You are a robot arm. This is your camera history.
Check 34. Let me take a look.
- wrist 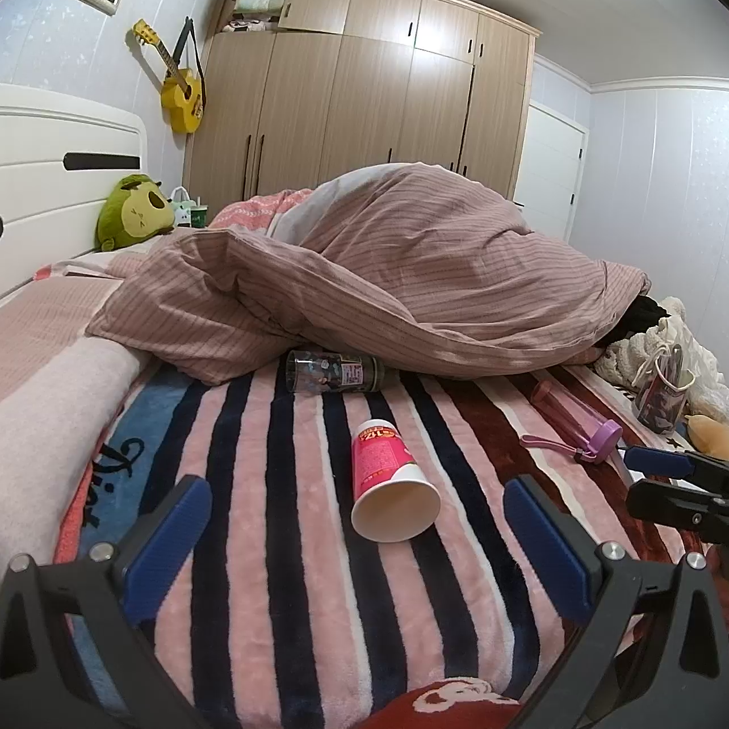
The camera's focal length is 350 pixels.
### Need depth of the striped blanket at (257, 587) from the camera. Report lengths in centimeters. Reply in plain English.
Its depth is about 24.3cm.

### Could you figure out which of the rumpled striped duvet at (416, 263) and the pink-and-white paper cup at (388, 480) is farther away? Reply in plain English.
The rumpled striped duvet sits farther back.

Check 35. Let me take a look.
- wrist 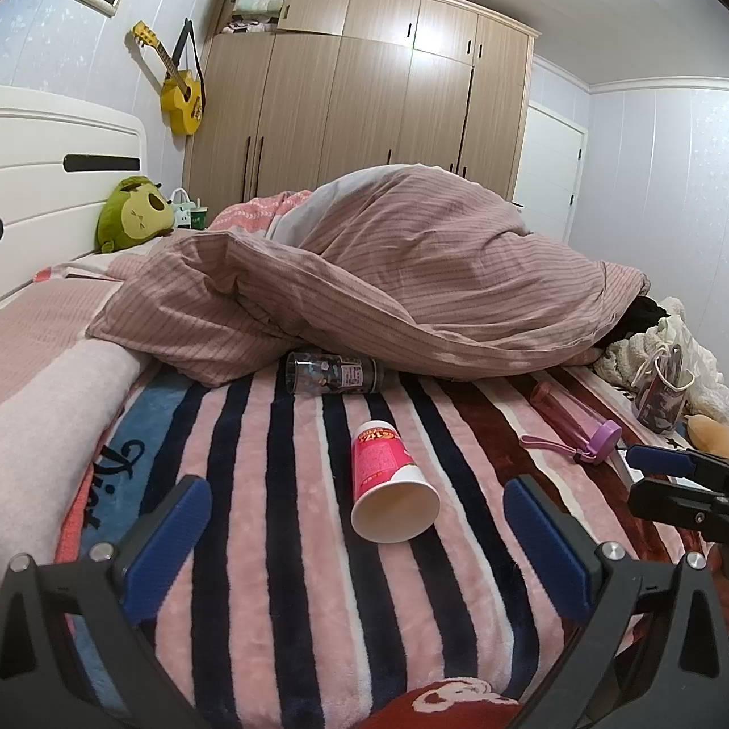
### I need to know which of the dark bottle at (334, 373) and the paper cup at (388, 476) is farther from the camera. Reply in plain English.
The farther one is the dark bottle.

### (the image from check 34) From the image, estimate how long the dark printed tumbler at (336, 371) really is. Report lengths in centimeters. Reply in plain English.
I'd put the dark printed tumbler at (336, 371) at 15.4cm.

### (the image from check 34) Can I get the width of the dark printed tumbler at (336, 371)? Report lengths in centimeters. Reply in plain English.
Looks like 5.8cm.

